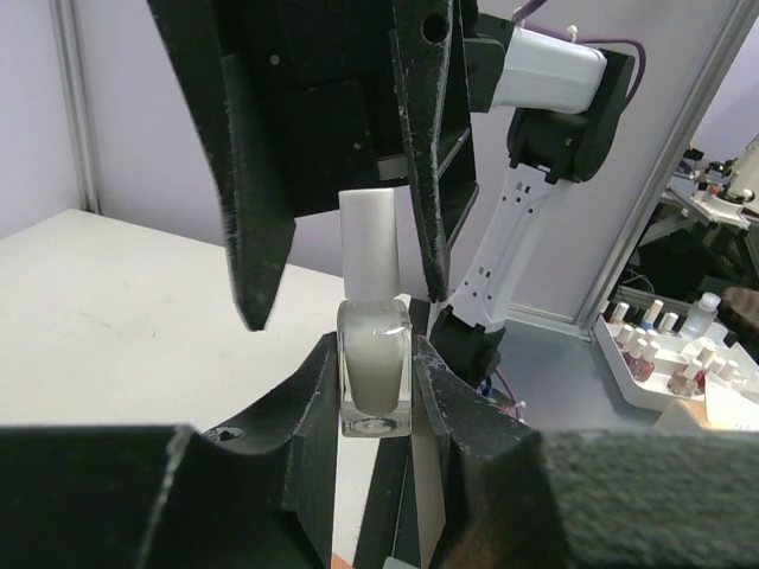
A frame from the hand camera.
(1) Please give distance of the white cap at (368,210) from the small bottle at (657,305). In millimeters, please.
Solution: The distance is about 884 mm.
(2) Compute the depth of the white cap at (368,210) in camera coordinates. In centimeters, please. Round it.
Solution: I'd say 12 cm.
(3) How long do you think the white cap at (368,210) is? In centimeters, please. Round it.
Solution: My estimate is 3 cm.
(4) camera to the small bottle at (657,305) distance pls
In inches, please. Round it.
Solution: Its depth is about 33 in.
